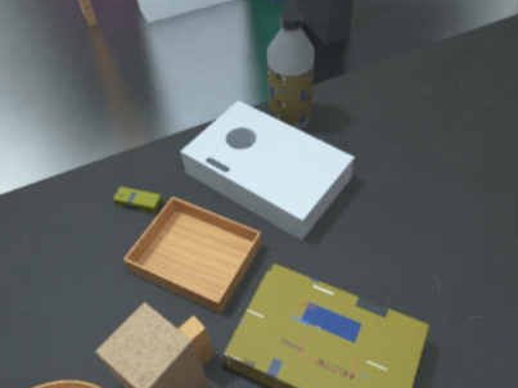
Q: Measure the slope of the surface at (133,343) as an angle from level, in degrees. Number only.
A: 0
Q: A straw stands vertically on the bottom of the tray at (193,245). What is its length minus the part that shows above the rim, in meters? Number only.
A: 0.029
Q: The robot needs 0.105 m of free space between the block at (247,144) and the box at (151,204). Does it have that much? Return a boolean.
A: False
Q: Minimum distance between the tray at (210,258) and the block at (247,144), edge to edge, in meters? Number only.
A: 0.037
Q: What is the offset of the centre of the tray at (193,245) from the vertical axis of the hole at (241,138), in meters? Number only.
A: 0.181
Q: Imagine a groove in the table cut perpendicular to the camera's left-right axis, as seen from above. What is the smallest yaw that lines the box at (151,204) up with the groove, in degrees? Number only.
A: 72
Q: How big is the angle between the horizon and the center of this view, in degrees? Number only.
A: 52
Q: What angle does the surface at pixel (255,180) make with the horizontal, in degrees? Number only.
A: 0
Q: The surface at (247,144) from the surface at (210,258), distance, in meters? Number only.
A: 0.202
